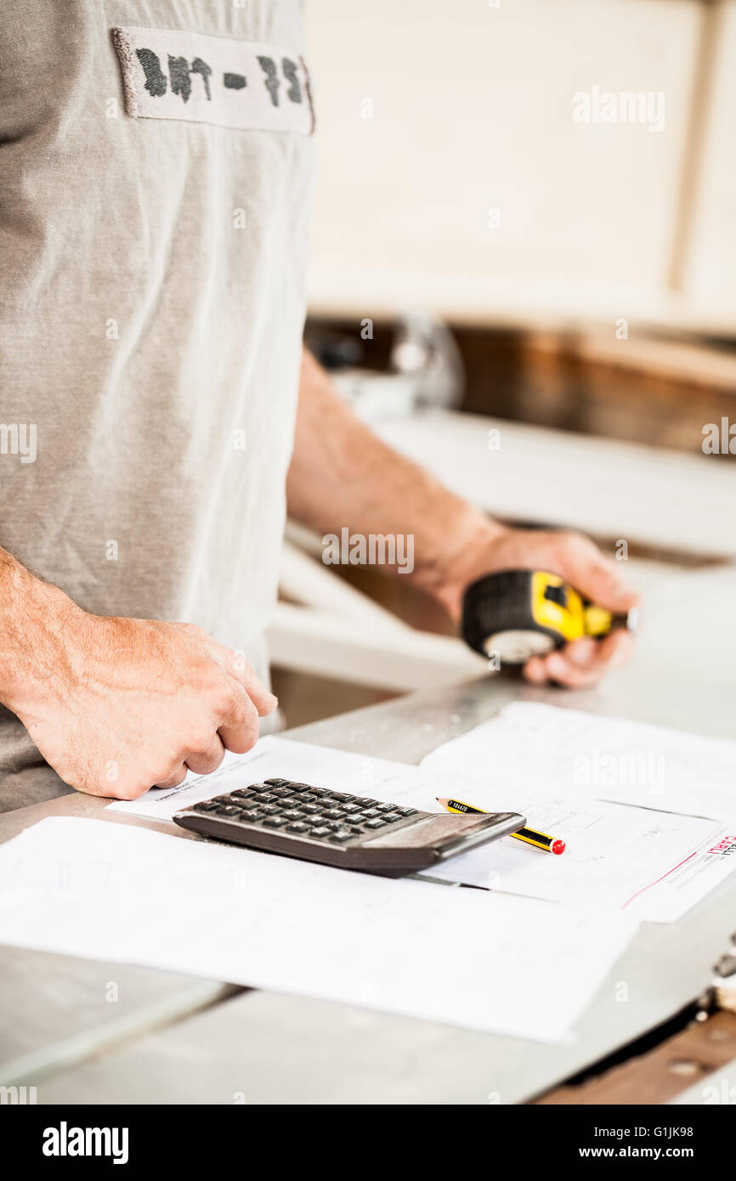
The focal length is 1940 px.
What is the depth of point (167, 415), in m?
0.99
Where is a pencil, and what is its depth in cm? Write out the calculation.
Location: (518, 834)
Edges: (438, 797), (563, 850)
Apparent size = √((563 - 438)² + (850 - 797)²) = 136 px
True size ≈ 6.1 cm
Distance = focal length × true size / apparent size = 1940 × 6.1 / 136 = 87.0 cm
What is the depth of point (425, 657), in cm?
145.9
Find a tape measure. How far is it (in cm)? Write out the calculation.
Location: (530, 615)
Edges: (463, 614), (636, 617)
Apparent size = √((636 - 463)² + (617 - 614)²) = 173 px
True size ≈ 10.1 cm
Distance = focal length × true size / apparent size = 1940 × 10.1 / 173 = 113.3 cm
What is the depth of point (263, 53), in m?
1.03
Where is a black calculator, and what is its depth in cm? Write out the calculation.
Location: (342, 828)
Edges: (176, 814), (521, 826)
Apparent size = √((521 - 176)² + (826 - 814)²) = 345 px
True size ≈ 15.0 cm
Distance = focal length × true size / apparent size = 1940 × 15.0 / 345 = 84.3 cm
